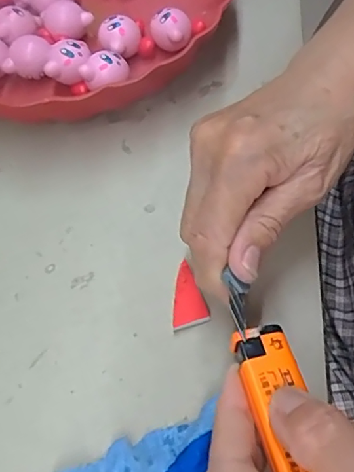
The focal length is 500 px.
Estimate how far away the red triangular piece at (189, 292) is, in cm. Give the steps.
Edges: (184, 258), (204, 322)
Actual size: about 3.5 cm
Size in pixels = sqrt((204 - 184)^2 + (322 - 258)^2) = 67 px
Depth = focal length * actual size / size in pixels = 500 * 3.5 / 67 = 26.1 cm
